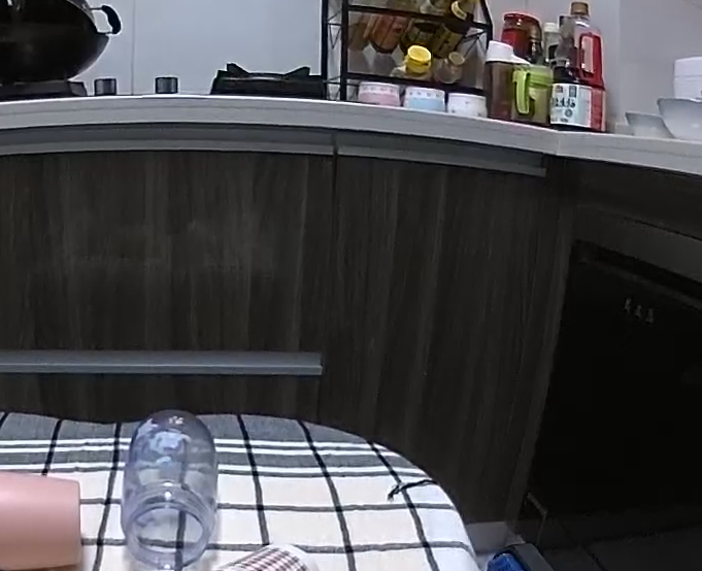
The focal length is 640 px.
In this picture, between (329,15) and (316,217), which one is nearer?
(316,217)

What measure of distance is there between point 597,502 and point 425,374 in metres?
0.352

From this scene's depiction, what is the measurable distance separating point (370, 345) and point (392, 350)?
38 mm

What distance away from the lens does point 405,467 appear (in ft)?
1.856

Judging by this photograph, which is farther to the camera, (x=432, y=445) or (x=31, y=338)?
(x=432, y=445)

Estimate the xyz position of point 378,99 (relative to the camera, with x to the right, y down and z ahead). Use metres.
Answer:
(0.064, -0.364, 1.216)

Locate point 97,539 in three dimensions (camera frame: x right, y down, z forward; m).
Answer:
(-0.178, 0.181, 0.401)

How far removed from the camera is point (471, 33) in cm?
131.9

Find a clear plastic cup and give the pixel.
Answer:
[169, 493]

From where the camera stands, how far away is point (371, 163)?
3.102 ft

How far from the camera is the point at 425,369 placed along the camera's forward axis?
1039 mm

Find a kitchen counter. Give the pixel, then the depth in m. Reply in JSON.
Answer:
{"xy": [48, 122], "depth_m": 0.801}

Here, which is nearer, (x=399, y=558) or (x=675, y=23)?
(x=399, y=558)

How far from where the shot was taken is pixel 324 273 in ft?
3.179

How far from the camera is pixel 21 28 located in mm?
920

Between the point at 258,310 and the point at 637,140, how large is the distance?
0.612 m

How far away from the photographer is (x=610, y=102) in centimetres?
108.9

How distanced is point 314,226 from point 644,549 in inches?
26.38

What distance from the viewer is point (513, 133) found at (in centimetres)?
96.6

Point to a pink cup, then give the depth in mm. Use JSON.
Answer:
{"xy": [2, 518], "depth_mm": 328}
